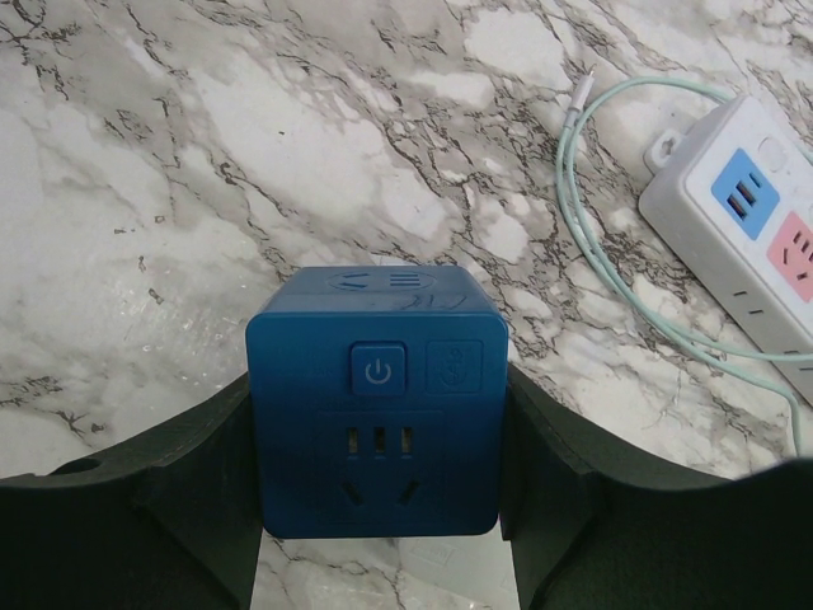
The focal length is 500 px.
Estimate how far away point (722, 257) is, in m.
0.234
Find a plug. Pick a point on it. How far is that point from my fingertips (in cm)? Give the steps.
Where the fingertips would meet: at (388, 374), depth ≈ 14.9 cm
Plug: at (379, 362), depth ≈ 11.0 cm
Forward = object depth - fingertip depth = 11.0 - 14.9 = -3.9 cm
Right of the fingertips ≈ 0.0 cm
Down from the fingertips ≈ -0.7 cm
Distance = √(forward² + right² + down²) = √((-3.9)² + 0.0² + (-0.7)²) = 4.0 cm
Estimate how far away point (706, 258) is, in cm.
24.1
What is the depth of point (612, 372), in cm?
23.2
